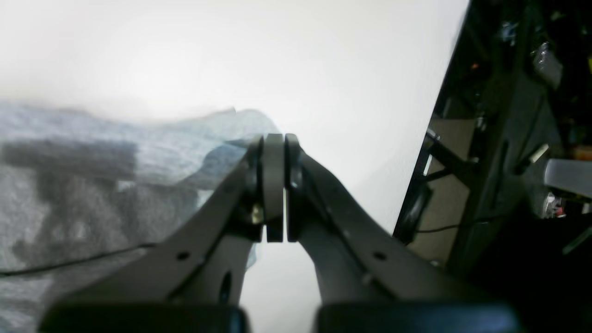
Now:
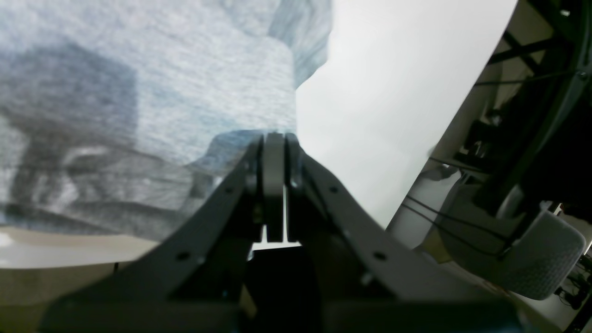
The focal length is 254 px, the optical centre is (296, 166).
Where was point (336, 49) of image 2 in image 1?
[261, 248]
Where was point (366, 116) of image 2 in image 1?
[298, 280]
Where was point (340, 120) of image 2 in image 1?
[274, 289]
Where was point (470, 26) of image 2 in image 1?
[372, 199]
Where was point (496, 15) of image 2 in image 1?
[394, 186]
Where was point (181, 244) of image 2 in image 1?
on the gripper
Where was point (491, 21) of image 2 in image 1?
[391, 189]
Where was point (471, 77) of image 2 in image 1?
[390, 226]
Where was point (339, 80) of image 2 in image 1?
[268, 264]
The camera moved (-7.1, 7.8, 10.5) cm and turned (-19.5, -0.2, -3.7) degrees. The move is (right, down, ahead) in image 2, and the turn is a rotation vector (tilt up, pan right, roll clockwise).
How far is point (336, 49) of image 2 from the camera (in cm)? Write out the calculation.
Match in image 1: (261, 248)
Lens distortion: small
With the camera's turn undone = (261, 248) rotated by (19.5, 0.2, 3.7) degrees = (261, 157)
Shift in y = 157 - 49 = 108 px
Pixels from centre = 157 - 166 = -9 px
Depth = (focal length · move down - pixels from centre · move ahead) / shift = (254 · 7.8 - (-9) · 10.5) / 108 = (1981.2 - (-94.5)) / 108 = 2075.7 / 108 = 19.2 cm
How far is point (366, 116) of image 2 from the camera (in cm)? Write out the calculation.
Match in image 1: (298, 280)
Lens distortion: small
With the camera's turn undone = (298, 280) rotated by (19.5, 0.2, 3.7) degrees = (295, 187)
Shift in x = 295 - 366 = -71 px
Pixels from centre = 295 - 296 = -1 px
Depth = (focal length · move right - pixels from centre · move ahead) / shift = (254 · (-7.1) - (-1) · 10.5) / (-71) = (-1803.4 - (-10.5)) / (-71) = -1792.9 / (-71) = 25.3 cm
